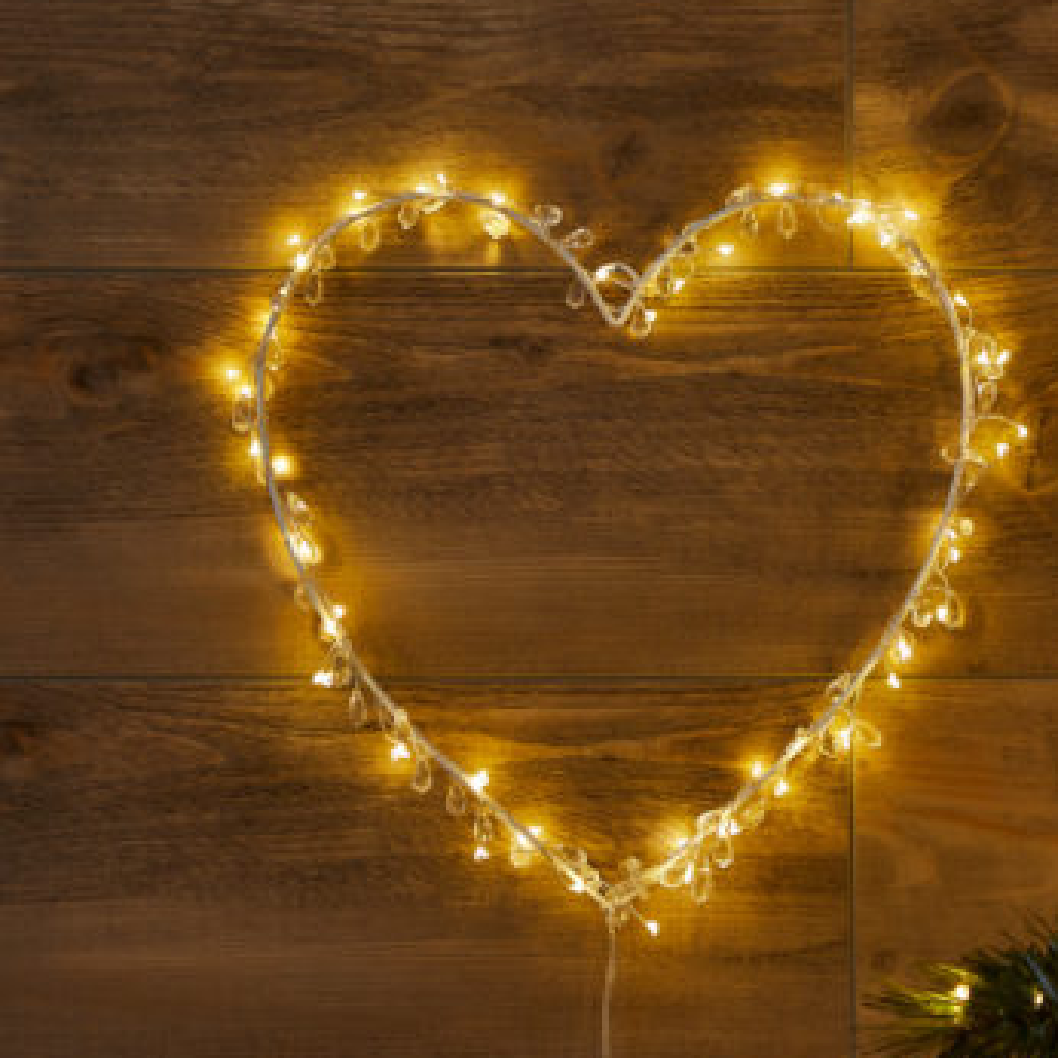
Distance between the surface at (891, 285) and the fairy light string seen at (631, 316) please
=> I'd say 0.15 m.
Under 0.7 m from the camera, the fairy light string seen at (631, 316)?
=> no
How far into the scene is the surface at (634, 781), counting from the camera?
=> About 1.33 m.
